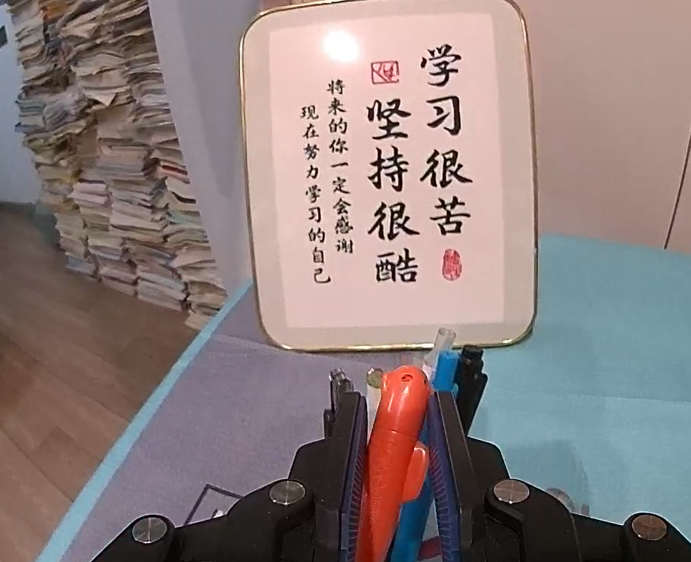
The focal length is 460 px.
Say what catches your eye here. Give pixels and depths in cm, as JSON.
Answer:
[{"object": "orange pen", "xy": [393, 478], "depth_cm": 11.1}]

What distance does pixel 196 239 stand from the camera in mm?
1016

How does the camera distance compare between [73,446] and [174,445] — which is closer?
[174,445]

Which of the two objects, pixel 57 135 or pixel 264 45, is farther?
pixel 57 135

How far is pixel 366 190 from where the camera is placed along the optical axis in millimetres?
292

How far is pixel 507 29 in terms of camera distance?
0.828ft

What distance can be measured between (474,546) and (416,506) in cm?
5.3

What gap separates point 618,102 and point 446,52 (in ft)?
1.076

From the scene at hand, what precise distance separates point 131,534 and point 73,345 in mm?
1391

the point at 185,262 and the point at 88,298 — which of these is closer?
the point at 185,262

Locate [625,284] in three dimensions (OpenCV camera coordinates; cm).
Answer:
(23.2, 0.2, 32.9)

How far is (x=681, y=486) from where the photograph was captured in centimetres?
18.8

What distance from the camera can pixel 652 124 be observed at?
441 millimetres

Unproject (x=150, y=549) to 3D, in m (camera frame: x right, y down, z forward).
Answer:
(-0.035, 0.045, 0.063)

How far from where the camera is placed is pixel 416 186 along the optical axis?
286mm

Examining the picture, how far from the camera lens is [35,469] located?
2.813 ft

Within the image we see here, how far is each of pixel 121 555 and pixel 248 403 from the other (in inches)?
9.36

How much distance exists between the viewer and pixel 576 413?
0.247 meters
